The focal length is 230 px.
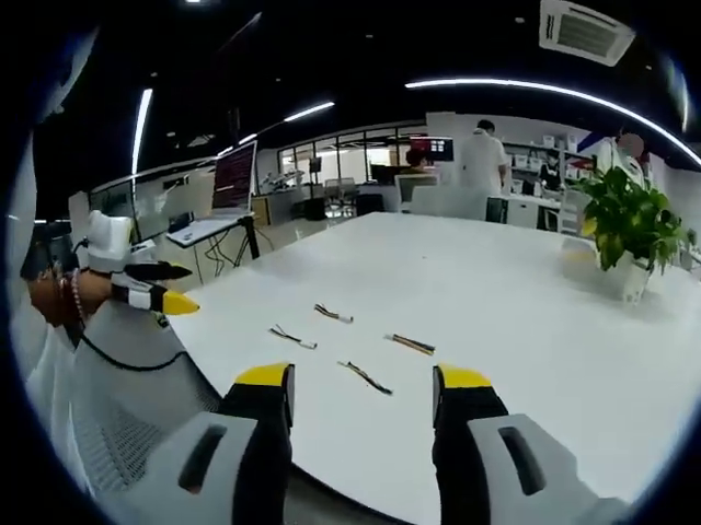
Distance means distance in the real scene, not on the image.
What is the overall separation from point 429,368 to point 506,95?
5.68 meters

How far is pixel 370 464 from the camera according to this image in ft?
0.53

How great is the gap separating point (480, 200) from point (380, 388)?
1160 millimetres

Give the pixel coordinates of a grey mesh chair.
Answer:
[108,405]

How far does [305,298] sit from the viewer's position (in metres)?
0.47

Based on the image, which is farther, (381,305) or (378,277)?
(378,277)

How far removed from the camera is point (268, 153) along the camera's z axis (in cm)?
571.0

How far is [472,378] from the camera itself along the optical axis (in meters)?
0.08

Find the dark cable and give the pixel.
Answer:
(365, 376)

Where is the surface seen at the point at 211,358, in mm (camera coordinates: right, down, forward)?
(-235, 146, 296)

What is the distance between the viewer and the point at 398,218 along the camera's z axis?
117.4 centimetres

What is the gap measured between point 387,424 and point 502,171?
270.0 centimetres

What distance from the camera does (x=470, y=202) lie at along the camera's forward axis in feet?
3.67

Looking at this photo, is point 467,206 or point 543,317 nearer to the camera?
point 543,317

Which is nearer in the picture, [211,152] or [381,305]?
[381,305]

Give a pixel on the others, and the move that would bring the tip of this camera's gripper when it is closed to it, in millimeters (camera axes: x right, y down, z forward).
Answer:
[411,343], offset (65, 56, 192)

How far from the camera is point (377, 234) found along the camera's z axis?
2.920ft

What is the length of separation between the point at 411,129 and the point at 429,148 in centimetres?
296.7

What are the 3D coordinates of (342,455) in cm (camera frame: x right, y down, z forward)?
(-1.6, 18.4, 17.1)

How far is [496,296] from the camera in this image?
409mm
